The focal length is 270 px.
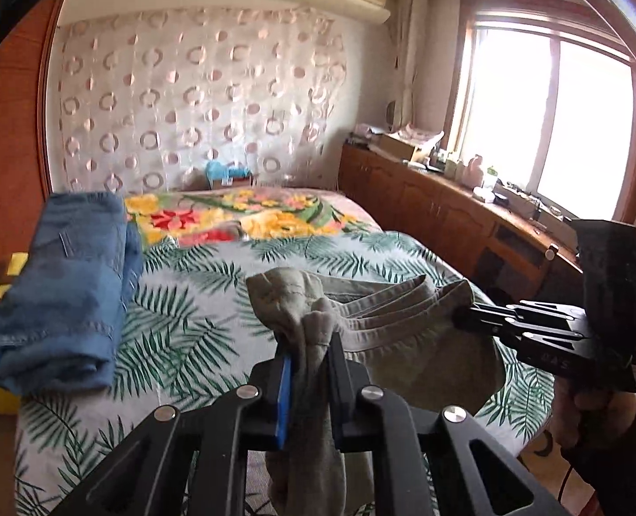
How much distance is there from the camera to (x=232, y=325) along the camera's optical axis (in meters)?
0.289

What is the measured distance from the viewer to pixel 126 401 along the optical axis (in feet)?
0.584

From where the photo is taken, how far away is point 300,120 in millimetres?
1969

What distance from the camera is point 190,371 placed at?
8.96 inches

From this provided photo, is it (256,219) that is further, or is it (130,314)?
(256,219)

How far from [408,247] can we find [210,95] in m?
1.845

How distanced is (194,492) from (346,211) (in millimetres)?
1386

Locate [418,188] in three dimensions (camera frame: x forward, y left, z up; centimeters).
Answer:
(163.2, -64.7, 45.6)

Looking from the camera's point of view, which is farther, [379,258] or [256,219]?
[256,219]

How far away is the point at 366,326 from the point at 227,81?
2078mm

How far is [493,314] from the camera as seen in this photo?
17.1cm

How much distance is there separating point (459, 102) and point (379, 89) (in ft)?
2.569

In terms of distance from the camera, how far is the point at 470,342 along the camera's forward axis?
0.172 metres

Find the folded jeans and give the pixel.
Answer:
(67, 289)

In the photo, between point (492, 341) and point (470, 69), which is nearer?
point (492, 341)

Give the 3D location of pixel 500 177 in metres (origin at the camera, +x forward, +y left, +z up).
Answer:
(1.492, -1.245, 0.572)

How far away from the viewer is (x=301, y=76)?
1.779 metres

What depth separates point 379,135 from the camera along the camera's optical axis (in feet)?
6.430

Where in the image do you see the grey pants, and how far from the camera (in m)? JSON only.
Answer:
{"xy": [405, 328], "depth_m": 0.165}
